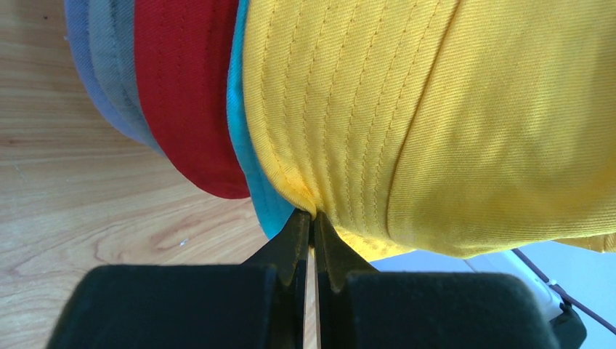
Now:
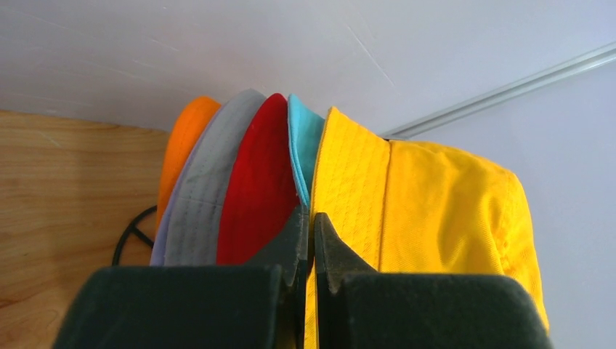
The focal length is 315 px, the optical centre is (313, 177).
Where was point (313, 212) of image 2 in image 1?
moved
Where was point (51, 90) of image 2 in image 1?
out of view
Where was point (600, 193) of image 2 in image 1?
out of view
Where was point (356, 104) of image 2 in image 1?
out of view
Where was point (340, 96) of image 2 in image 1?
out of view
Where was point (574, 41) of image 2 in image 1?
out of view
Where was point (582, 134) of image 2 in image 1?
out of view
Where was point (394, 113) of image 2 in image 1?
out of view
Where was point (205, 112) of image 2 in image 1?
out of view
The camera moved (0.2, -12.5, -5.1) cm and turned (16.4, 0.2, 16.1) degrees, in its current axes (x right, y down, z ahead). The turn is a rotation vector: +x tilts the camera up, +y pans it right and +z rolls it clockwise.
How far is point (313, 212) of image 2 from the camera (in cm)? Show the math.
In image 1: it moved, so can't triangulate
Depth by eye ~ 13.8 cm
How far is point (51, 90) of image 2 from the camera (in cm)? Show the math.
In image 1: out of view, so can't triangulate
Depth by eye ~ 23.0 cm
